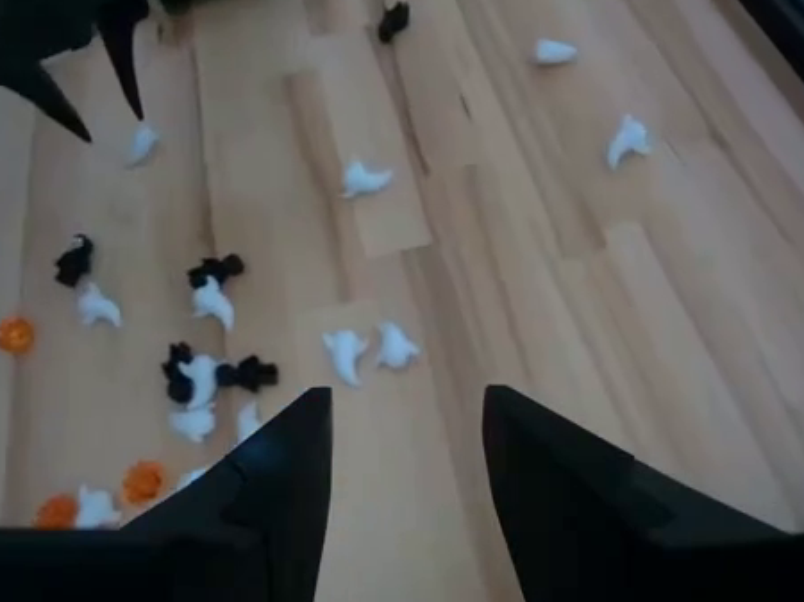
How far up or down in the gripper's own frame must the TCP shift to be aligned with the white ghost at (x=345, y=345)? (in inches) The up/down offset of the white ghost at (x=345, y=345) from the tool axis, in gripper coordinates, is 3.1 in down.
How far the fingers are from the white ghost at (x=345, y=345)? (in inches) approx 8.8 in
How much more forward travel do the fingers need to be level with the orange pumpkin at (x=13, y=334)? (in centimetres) Still 24.1 cm.
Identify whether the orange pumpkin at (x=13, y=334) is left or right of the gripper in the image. I'd say left.
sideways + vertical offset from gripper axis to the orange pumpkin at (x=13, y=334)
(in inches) The gripper should go 8.9 in to the left and 3.4 in down.
